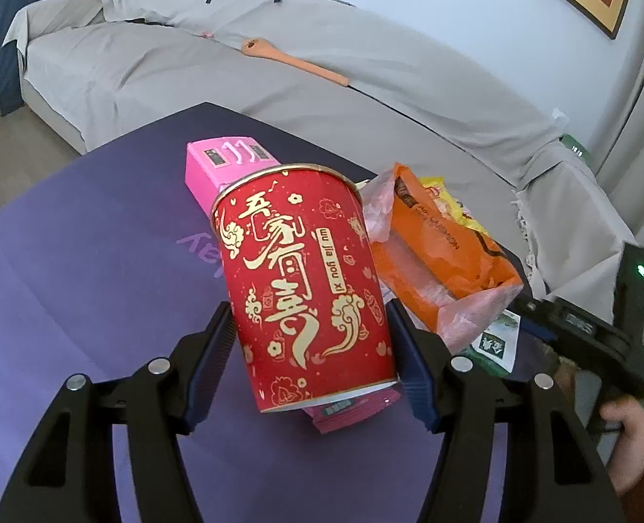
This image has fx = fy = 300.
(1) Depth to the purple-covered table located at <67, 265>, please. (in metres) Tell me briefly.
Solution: The purple-covered table located at <67, 265> is at a depth of 0.159m.
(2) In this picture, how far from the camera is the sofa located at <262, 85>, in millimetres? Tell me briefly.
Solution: The sofa located at <262, 85> sits 615mm from the camera.
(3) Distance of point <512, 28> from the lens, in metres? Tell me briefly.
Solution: The camera is separated from point <512, 28> by 0.696m.
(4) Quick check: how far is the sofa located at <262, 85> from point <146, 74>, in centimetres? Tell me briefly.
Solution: The distance of the sofa located at <262, 85> from point <146, 74> is about 32.3cm.
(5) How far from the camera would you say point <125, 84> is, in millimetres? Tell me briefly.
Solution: From the lens, point <125, 84> is about 535mm away.
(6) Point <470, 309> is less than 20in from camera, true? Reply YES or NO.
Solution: YES
